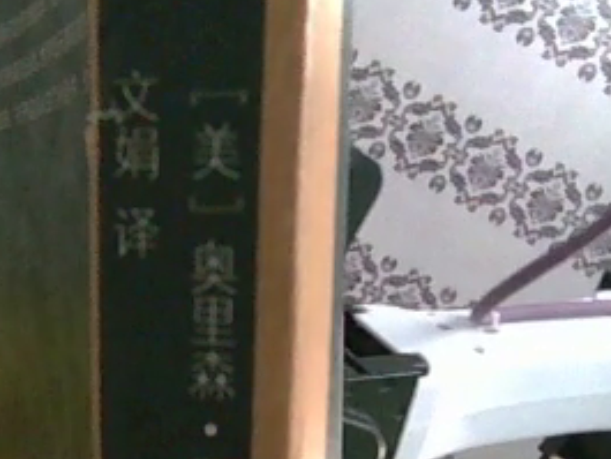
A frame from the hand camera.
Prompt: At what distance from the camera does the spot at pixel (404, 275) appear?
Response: approximately 80.5 centimetres

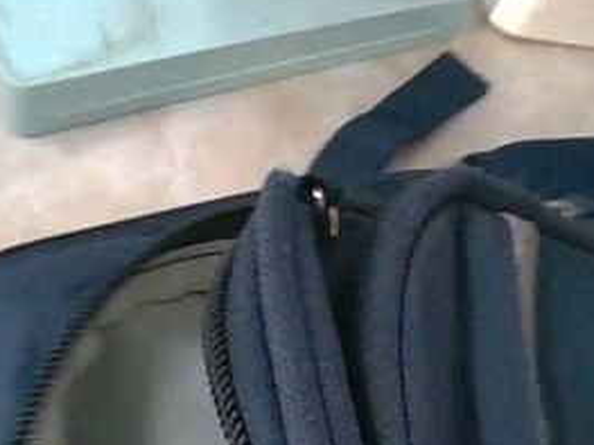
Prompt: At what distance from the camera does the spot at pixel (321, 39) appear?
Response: approximately 34.9 centimetres

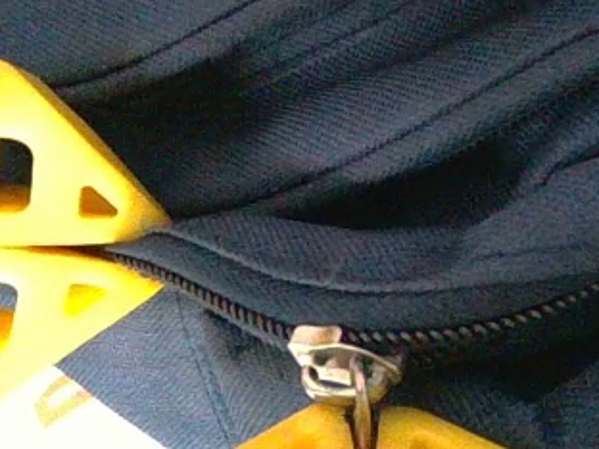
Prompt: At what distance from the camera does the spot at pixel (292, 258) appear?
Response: approximately 10.2 centimetres

